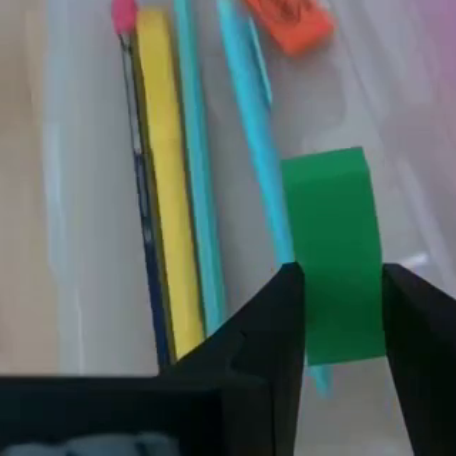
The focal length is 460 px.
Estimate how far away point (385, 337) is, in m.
0.10
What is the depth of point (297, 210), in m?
0.10
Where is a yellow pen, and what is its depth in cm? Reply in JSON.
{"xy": [153, 29], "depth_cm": 17.5}
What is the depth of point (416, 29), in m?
0.18
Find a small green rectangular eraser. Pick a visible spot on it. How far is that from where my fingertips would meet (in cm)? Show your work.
Where the fingertips would meet: at (339, 279), depth ≈ 10.9 cm
Small green rectangular eraser: at (327, 177), depth ≈ 10.2 cm
Forward = object depth - fingertip depth = 10.2 - 10.9 = -0.7 cm
Right of the fingertips ≈ -0.3 cm
Down from the fingertips ≈ -2.4 cm
Total distance = √(forward² + right² + down²) = √((-0.7)² + (-0.3)² + (-2.4)²) = 2.5 cm
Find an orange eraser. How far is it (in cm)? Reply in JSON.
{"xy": [298, 23], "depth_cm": 16.9}
